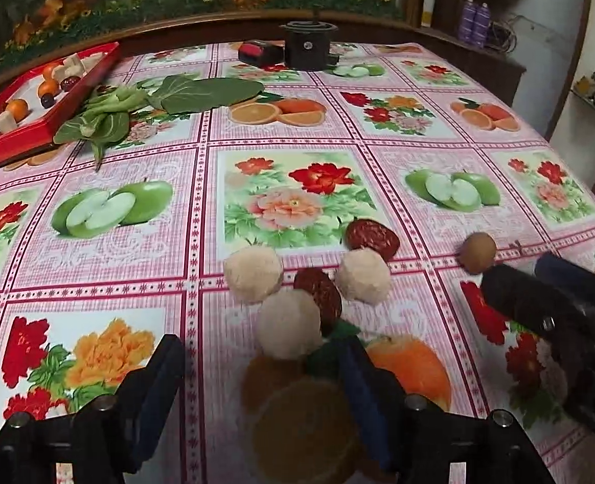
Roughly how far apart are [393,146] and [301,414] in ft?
0.60

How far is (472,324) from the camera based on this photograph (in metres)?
0.12

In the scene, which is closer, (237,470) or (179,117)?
(237,470)

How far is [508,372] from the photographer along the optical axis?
10.5 cm

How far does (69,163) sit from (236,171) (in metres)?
0.13

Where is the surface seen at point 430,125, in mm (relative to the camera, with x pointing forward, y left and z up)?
(238, -114, 98)

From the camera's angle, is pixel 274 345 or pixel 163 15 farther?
pixel 163 15

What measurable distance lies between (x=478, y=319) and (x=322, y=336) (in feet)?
0.24

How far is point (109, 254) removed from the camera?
0.13 metres

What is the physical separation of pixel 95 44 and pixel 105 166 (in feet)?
2.87

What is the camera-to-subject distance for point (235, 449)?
8.3 cm

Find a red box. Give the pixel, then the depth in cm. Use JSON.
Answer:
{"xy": [260, 51], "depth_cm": 30.2}

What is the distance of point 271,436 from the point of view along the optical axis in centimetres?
8.7

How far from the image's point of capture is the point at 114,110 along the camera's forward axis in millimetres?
212

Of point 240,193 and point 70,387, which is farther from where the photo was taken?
point 240,193

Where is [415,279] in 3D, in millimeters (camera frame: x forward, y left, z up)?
(134, -53, -16)

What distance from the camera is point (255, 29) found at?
0.79 m

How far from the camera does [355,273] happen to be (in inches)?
4.65
